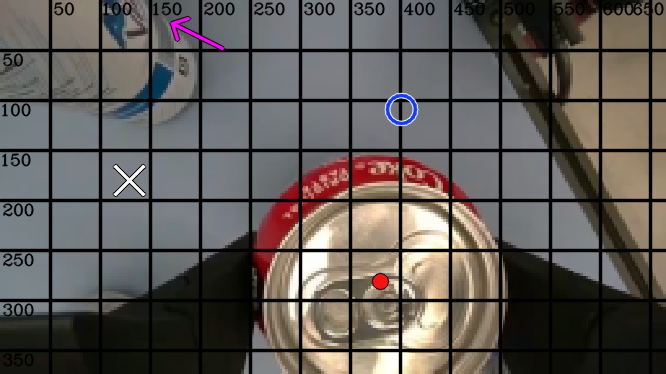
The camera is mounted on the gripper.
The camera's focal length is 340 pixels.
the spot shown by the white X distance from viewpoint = 0.180 metres
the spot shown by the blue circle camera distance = 0.187 metres
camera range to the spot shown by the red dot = 0.070 metres
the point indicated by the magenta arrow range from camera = 0.175 metres
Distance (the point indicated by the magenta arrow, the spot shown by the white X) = 0.086 metres
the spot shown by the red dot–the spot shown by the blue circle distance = 0.137 metres
